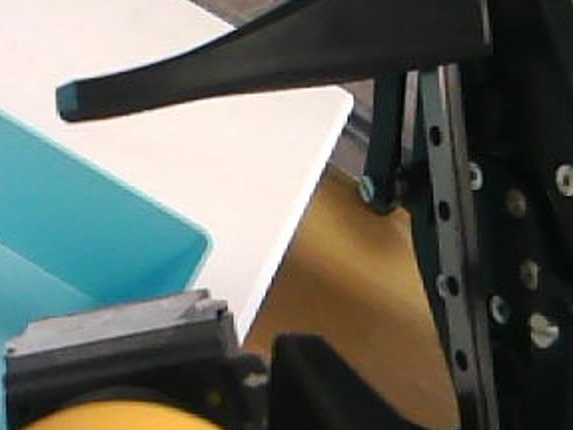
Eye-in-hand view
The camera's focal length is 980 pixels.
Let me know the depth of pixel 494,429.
20.7 cm

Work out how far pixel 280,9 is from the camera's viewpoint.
16.9 cm

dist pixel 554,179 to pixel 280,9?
6.0 cm

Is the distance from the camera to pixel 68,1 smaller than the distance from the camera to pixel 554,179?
no

